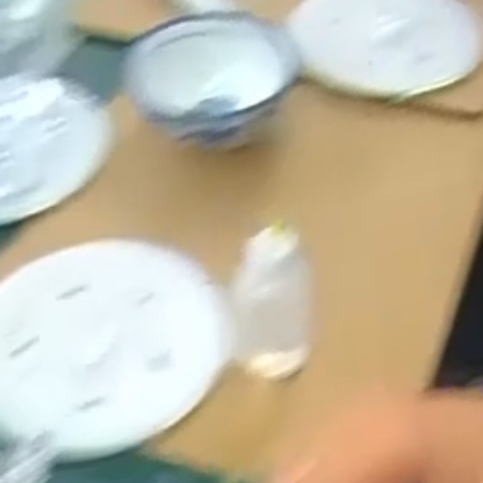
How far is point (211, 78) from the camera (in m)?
0.610
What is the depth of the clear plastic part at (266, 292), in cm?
49.9
